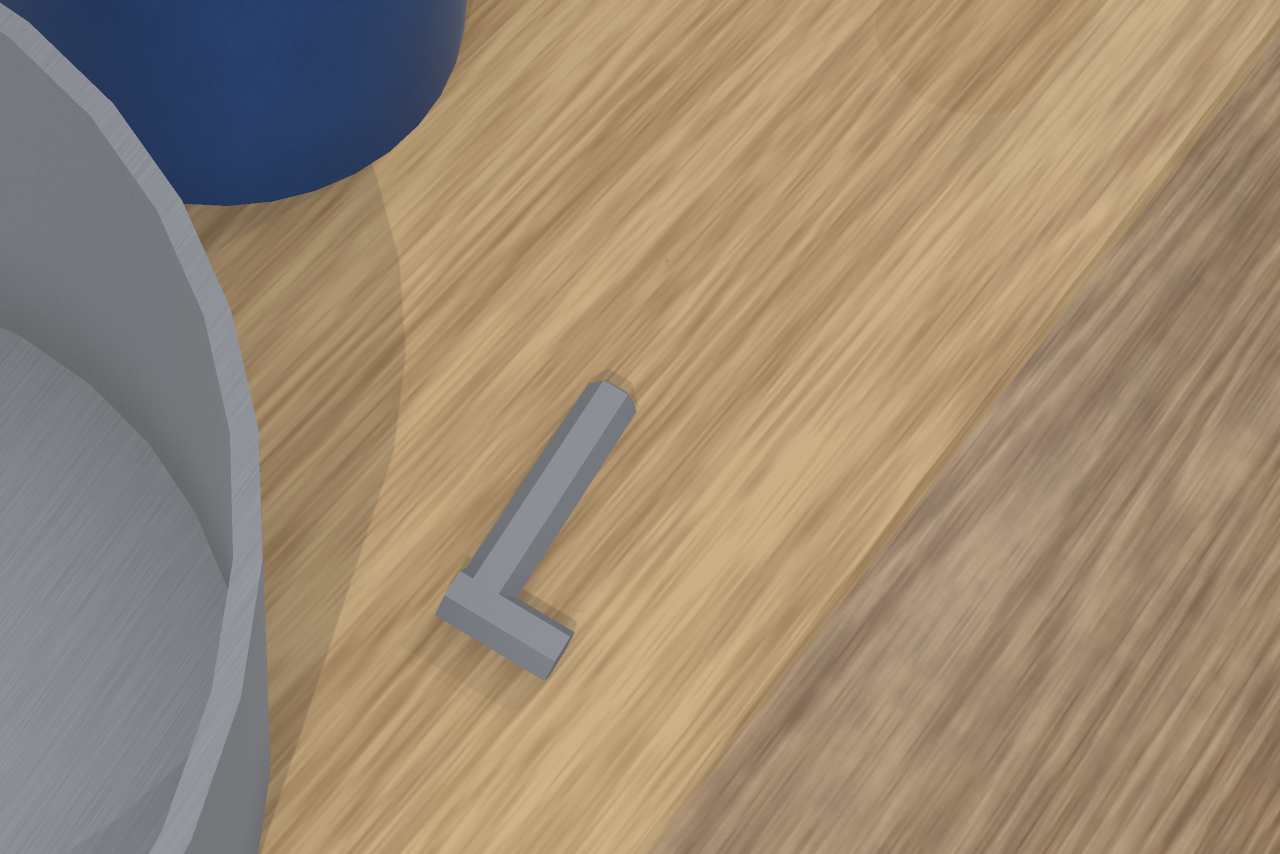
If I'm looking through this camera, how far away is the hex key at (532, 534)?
Approx. 29.0 cm
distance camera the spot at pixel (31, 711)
Approx. 27.1 cm
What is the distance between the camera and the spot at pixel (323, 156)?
Approx. 31.0 cm
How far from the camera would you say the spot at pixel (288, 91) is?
Approx. 28.8 cm
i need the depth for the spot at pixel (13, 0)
Approx. 27.4 cm
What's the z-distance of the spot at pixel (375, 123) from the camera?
Approx. 31.1 cm
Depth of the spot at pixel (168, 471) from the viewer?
Approx. 28.9 cm
